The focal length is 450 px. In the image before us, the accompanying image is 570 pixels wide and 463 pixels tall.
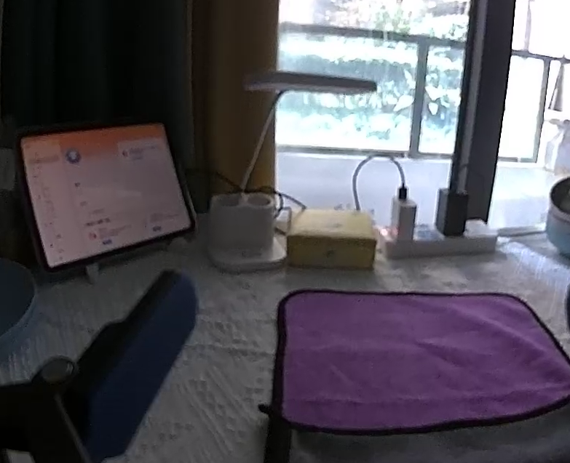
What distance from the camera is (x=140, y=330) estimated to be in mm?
91

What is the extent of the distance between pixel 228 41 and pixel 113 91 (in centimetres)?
19.8

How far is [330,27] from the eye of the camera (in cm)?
71.6

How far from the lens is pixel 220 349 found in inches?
17.01

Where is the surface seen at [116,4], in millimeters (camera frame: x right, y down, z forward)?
(-267, -317, 569)

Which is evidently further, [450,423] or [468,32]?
[468,32]

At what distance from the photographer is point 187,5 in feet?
1.838

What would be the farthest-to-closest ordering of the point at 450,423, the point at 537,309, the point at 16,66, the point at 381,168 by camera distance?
the point at 381,168 → the point at 16,66 → the point at 537,309 → the point at 450,423

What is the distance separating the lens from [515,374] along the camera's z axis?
0.378 metres

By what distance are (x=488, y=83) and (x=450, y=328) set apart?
0.496 m

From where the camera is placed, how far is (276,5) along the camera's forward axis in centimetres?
57.5

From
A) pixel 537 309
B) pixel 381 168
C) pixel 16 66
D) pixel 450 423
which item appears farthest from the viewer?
pixel 381 168

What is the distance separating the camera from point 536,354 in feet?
1.302

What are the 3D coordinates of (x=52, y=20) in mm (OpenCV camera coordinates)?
(-373, -292, 558)

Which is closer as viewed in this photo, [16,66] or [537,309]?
[537,309]

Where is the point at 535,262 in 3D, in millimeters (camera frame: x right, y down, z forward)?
(382, 60, 613)

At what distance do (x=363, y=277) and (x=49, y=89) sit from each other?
1.793ft

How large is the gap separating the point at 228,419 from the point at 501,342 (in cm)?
28.8

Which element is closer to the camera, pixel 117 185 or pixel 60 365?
pixel 60 365

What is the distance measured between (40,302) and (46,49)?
375 millimetres

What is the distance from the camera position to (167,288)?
104 millimetres

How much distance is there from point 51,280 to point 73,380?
498 mm

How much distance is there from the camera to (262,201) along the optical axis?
2.119ft
